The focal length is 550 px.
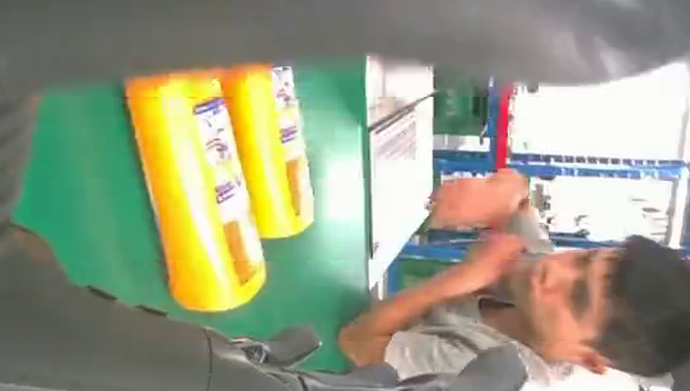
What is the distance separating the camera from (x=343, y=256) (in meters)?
0.904

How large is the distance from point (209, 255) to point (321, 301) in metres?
0.395

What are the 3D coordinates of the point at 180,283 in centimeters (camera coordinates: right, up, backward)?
(-13.6, -7.4, -46.6)

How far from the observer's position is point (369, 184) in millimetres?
1011

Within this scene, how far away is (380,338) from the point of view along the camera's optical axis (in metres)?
0.936

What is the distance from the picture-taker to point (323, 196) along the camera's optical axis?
0.814 m

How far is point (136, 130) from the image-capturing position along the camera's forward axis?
16.72 inches

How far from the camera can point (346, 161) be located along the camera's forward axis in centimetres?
89.5

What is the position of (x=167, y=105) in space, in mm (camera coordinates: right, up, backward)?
(-127, 65, -410)

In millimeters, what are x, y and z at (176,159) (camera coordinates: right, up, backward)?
(-126, 26, -425)

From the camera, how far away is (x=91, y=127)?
1.324ft

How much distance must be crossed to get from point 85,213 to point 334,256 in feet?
1.653

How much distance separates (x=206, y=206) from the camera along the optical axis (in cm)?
44.7

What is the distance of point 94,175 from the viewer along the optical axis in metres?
0.409

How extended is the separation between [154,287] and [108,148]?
0.125 meters
